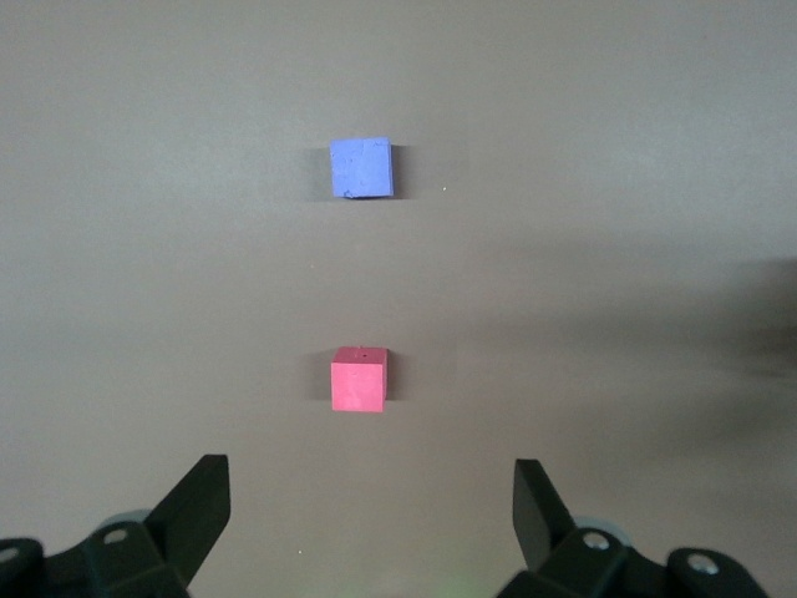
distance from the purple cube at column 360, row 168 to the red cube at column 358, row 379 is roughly 23.4 cm
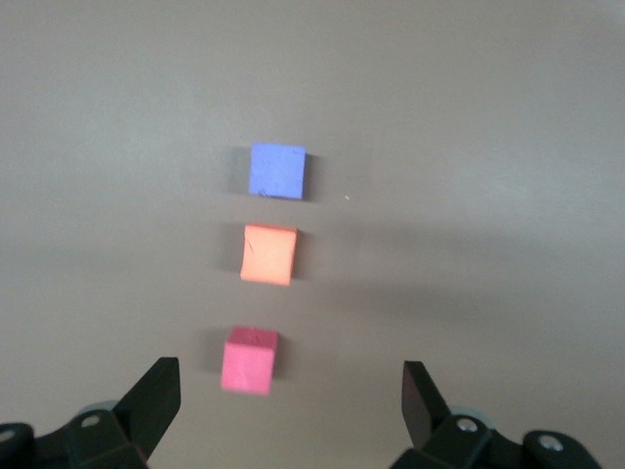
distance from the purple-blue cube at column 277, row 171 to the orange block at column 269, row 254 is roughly 9.7 cm
